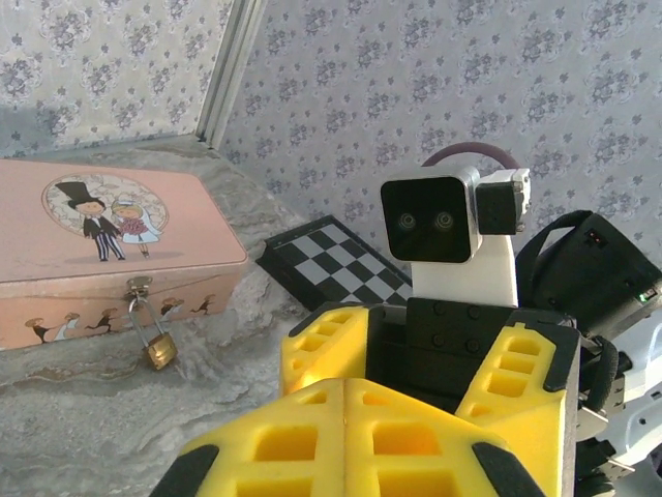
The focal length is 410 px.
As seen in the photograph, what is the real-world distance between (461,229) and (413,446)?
118mm

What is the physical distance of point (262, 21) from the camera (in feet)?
2.464

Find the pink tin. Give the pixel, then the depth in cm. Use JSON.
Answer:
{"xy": [103, 242], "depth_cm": 38.2}

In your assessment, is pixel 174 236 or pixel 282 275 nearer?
pixel 174 236

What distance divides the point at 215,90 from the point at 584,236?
77.2cm

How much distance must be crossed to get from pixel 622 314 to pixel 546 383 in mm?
141

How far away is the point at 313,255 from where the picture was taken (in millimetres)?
603

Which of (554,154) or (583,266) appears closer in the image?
(583,266)

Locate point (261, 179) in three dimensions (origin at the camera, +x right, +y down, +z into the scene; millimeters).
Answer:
(-161, -150, 875)

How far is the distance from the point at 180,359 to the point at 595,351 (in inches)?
14.53

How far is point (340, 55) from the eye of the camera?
2.330ft

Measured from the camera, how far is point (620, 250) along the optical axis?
21.3 cm

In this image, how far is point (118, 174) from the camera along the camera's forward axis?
0.468 metres

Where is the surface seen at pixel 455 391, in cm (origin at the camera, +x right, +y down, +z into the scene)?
(5.5, 6.5, 18.5)

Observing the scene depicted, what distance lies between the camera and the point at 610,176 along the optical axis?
0.587 meters

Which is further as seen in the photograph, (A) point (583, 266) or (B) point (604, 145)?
(B) point (604, 145)

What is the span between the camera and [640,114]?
1.795ft

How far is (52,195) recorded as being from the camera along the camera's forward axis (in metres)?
0.398
